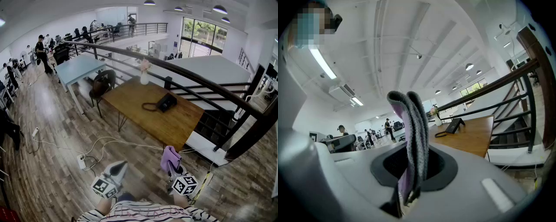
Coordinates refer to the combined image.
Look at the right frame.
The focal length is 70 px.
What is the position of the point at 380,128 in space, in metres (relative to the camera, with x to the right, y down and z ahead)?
(-3.622, 1.822, 6.200)

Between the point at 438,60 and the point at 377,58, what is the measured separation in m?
3.838

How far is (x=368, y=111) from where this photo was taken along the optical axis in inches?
200.25

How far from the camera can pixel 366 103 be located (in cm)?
507.0

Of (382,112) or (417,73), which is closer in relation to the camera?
(417,73)

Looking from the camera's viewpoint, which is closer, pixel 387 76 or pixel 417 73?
pixel 387 76

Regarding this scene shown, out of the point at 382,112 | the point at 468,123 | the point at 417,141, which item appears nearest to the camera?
the point at 417,141

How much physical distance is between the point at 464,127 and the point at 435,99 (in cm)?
644.2

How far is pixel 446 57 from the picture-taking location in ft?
11.731

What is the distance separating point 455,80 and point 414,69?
5.111 metres

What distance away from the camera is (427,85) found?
21.738 ft

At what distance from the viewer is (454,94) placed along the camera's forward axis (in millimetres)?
6472

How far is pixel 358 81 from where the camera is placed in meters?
2.861

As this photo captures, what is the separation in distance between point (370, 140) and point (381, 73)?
5.629 meters

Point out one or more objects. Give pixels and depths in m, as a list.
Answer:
- folded cloth [410, 130]: 0.088 m
- telephone [454, 126]: 0.711 m

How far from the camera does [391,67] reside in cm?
318.2

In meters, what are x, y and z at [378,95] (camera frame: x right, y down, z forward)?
(-3.099, -1.332, 5.107)

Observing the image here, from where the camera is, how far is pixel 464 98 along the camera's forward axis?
0.785 metres
